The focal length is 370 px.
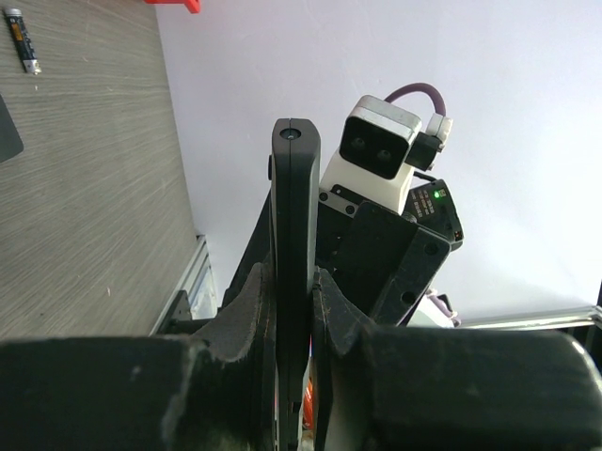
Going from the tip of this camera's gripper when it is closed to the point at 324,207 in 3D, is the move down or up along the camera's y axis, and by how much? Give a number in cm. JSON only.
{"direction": "up", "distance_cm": 3.2}

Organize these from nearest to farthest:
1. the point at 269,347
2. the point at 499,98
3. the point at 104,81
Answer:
the point at 269,347 < the point at 104,81 < the point at 499,98

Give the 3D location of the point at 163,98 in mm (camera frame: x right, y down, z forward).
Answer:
(-225, -210, 595)

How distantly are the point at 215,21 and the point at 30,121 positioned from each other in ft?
1.50

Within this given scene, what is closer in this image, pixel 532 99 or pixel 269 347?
pixel 269 347

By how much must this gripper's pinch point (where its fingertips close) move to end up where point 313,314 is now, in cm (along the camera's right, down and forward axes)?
(0.7, 0.5, -4.8)

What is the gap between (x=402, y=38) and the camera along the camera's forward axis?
66.8cm

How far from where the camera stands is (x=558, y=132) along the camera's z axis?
74.7 centimetres

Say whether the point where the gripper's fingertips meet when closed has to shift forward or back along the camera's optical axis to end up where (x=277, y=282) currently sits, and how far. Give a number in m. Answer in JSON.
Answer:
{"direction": "back", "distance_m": 0.046}

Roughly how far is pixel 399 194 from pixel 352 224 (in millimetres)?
38

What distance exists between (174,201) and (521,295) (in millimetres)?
813

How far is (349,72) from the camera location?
2.233 ft

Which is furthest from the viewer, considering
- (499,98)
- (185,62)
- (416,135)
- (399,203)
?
(499,98)

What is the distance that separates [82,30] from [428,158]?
1.167ft

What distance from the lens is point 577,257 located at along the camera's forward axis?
0.85 m

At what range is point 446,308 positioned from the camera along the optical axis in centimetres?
53.3

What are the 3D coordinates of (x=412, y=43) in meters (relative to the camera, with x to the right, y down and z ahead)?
(0.203, -0.337, 0.672)

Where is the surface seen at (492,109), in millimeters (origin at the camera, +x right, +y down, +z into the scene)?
(376, -233, 722)

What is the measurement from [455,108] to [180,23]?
20.89 inches

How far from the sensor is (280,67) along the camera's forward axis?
66.7 cm

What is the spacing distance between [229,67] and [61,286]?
49.9 cm

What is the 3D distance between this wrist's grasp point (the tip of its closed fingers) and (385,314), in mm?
86

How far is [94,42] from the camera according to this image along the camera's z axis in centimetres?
38.2

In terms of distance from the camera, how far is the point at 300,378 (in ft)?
0.41

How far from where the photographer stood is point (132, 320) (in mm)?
416

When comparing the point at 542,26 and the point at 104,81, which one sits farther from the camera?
the point at 542,26
